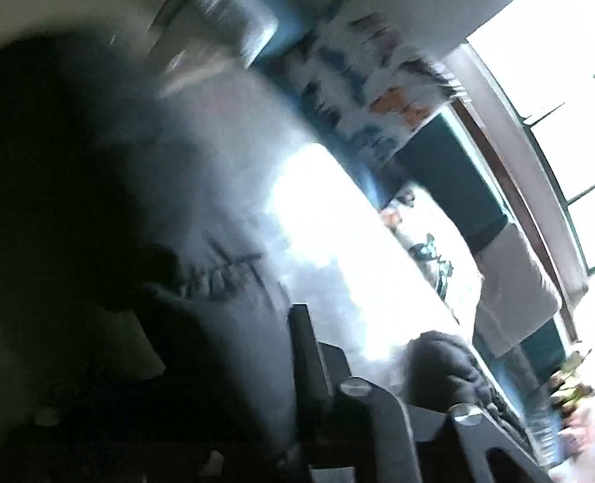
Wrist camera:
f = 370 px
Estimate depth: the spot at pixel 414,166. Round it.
164 cm
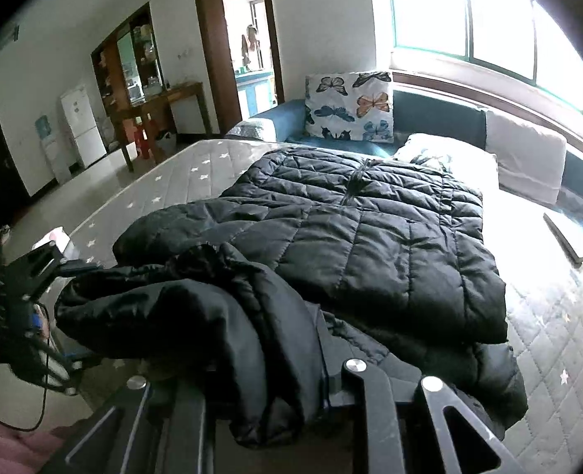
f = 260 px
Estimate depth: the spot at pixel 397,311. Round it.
21 cm
